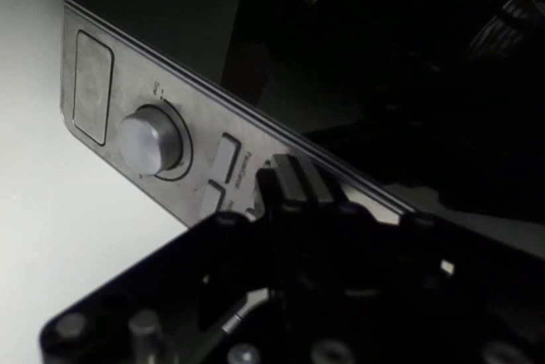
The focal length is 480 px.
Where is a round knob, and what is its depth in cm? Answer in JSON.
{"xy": [150, 141], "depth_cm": 21.7}
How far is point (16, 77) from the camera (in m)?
0.259
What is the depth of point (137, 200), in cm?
44.4
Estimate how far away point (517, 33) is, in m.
0.123
